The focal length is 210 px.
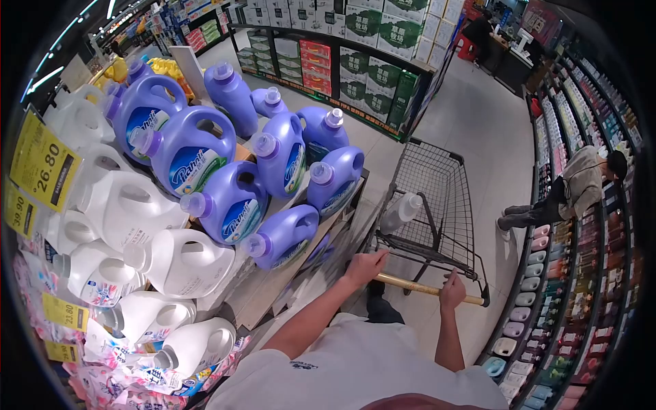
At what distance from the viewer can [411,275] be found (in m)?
1.51

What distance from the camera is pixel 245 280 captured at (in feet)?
2.23

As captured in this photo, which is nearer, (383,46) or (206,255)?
(206,255)

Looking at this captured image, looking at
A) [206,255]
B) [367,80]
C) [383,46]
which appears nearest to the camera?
[206,255]

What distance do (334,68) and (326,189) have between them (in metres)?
1.61

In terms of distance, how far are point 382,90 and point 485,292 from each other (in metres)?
1.61

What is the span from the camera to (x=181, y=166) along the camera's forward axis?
387 mm

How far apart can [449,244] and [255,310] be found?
992 mm

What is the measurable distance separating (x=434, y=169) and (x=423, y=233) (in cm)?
42.4

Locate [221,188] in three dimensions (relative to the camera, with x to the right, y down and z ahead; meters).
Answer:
(-0.252, -0.030, 0.449)

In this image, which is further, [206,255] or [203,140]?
[206,255]

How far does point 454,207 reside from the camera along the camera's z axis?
1.06m

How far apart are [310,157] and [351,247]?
97.7cm

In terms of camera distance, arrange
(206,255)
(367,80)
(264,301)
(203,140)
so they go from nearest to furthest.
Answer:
(203,140) < (206,255) < (264,301) < (367,80)

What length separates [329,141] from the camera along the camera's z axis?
0.65 meters

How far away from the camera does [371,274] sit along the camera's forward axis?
0.56 m

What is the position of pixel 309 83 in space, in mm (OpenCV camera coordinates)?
(-212, -1280, 2021)

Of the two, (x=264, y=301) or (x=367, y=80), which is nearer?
(x=264, y=301)

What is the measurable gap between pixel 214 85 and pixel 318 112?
0.34m

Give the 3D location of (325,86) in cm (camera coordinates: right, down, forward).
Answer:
(-3.7, -116.6, 190.2)

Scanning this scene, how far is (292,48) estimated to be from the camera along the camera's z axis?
1642mm

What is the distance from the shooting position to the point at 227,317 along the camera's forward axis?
0.61 metres

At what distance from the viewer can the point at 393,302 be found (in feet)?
4.79
